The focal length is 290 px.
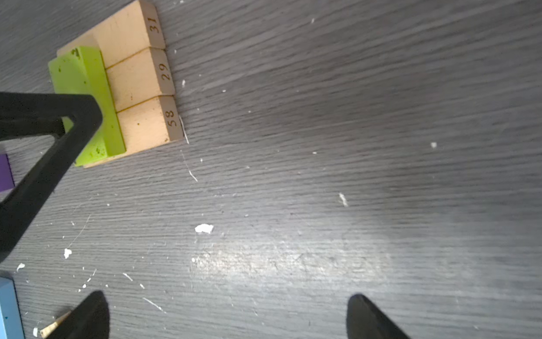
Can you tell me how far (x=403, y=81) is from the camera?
0.420 ft

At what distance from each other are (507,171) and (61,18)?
25.8 centimetres

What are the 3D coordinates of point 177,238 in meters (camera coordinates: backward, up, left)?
(-0.183, -0.041, 0.060)

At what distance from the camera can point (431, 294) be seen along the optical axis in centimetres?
14.4

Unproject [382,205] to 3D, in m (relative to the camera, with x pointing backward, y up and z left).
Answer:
(-0.142, -0.014, -0.048)

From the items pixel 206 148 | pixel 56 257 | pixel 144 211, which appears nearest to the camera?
pixel 206 148

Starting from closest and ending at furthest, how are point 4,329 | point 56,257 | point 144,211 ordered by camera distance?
point 144,211, point 56,257, point 4,329

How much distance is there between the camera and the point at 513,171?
12.5 centimetres

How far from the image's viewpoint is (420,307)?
0.482ft

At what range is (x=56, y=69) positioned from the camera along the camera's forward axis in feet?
0.487

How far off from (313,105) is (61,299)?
25.7 cm

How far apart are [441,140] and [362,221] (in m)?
0.046

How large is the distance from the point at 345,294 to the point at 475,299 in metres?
0.051

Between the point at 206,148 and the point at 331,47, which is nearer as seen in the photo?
the point at 331,47

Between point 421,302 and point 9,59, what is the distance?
31.2 centimetres

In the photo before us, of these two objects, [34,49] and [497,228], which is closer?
[497,228]

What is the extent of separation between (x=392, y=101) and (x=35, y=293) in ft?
1.049

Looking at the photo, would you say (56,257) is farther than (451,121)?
Yes

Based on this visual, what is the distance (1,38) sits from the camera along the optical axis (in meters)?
0.198

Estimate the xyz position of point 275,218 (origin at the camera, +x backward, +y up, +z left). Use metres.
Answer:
(-0.159, -0.024, -0.001)

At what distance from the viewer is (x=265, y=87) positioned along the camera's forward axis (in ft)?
0.477

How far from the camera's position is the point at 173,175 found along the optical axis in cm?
17.4

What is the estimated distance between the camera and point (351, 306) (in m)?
0.096
